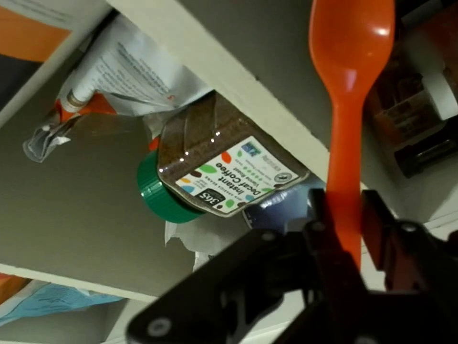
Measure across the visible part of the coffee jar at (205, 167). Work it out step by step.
True size ≈ 8.5 cm
Edge pixels: (162, 129), (247, 205)
Size in pixels = √((247 - 162)² + (205 - 129)²) = 114 px
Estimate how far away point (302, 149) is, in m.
0.222
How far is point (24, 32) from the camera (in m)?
0.172
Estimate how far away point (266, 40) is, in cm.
21.2
